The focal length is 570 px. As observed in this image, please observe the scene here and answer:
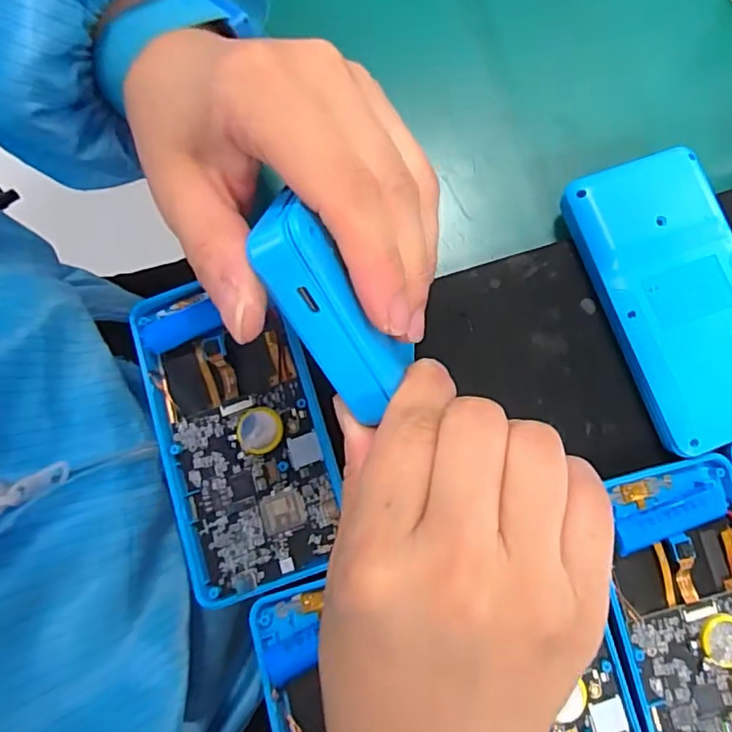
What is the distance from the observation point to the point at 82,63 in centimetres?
19.4

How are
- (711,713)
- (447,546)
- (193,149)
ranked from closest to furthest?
(447,546), (193,149), (711,713)

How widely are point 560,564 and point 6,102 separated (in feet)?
0.693

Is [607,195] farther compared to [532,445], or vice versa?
[607,195]

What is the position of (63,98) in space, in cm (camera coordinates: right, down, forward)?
(-9.4, -8.5, 18.7)

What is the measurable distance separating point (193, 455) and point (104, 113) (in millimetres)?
141

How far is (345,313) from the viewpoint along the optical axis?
6.11 inches

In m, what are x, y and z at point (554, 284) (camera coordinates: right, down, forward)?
(0.094, -0.041, 0.268)

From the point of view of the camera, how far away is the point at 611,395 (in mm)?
261

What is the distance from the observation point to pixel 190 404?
27.3 cm

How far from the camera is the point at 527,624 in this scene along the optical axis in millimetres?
131

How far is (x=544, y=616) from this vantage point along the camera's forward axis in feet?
0.433

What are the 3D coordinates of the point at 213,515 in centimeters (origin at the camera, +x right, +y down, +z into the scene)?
(-6.4, 6.3, 25.8)

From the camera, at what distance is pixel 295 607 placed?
24.9 cm

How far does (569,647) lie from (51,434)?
20.6 centimetres

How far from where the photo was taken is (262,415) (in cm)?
25.7

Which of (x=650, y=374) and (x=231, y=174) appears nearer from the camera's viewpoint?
(x=231, y=174)

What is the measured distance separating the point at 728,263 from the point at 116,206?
2.757 feet

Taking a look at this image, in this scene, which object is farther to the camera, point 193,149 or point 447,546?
point 193,149

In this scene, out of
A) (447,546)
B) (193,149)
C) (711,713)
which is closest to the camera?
(447,546)

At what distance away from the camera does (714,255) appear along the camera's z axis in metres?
0.246

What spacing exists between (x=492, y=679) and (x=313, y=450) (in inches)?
5.29

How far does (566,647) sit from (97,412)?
21.6 cm
